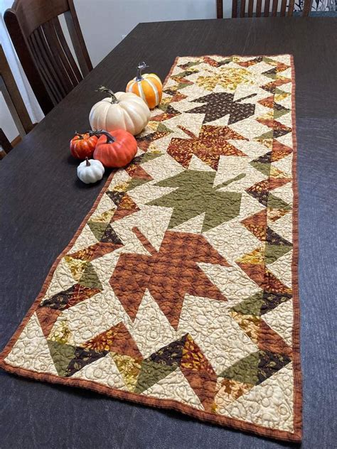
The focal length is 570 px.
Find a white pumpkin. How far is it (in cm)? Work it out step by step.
Location: (119, 112)
Endpoints: (90, 112), (149, 113)
Size in pixels = √((149 − 90)² + (113 − 112)²) = 59 px
True size ≈ 15.8 cm
Distance = focal length × true size / size in pixels = 570 × 15.8 / 59 = 152.6 cm
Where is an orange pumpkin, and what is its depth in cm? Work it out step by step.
Location: (146, 87)
Endpoints: (137, 67), (158, 104)
Size in pixels = √((158 − 137)² + (104 − 67)²) = 43 px
True size ≈ 12.0 cm
Distance = focal length × true size / size in pixels = 570 × 12.0 / 43 = 159.1 cm
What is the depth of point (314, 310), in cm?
114.0
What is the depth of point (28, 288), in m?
1.232
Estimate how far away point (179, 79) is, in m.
1.828
